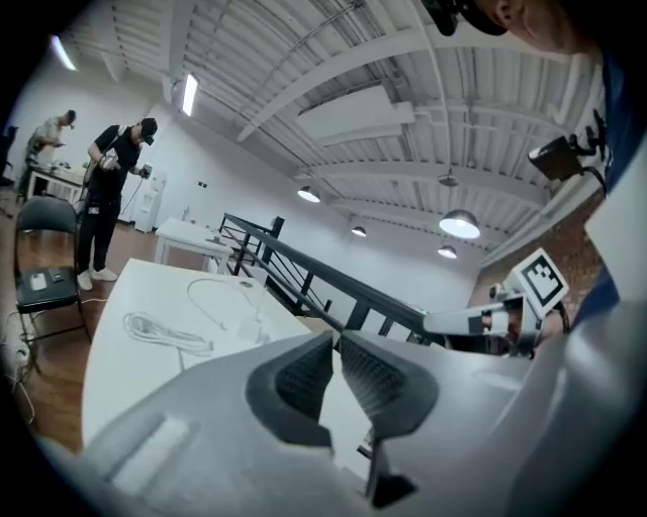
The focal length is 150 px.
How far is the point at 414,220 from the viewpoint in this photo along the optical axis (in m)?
3.628

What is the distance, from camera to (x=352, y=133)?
1713mm

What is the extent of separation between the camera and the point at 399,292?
4762mm

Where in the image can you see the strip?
(251,326)

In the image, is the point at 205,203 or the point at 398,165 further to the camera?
the point at 205,203

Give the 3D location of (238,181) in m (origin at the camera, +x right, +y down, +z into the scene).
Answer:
(-2.169, -1.813, 3.132)

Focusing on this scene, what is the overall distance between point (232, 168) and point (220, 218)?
1.234 m

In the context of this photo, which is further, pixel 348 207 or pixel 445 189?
pixel 348 207

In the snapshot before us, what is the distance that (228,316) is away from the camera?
1.330 ft

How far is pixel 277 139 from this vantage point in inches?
110.68

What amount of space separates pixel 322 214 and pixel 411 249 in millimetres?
3279

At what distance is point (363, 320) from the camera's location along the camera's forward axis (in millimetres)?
577

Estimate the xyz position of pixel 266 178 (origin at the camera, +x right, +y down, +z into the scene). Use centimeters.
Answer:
(-160.4, -203.3, 353.5)

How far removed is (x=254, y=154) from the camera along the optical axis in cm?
312.7

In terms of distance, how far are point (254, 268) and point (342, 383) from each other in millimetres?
2788

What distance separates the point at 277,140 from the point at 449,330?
13.130 feet

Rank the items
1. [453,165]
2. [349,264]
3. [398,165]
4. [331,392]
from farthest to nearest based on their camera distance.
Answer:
1. [349,264]
2. [398,165]
3. [453,165]
4. [331,392]

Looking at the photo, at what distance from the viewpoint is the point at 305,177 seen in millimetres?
3633
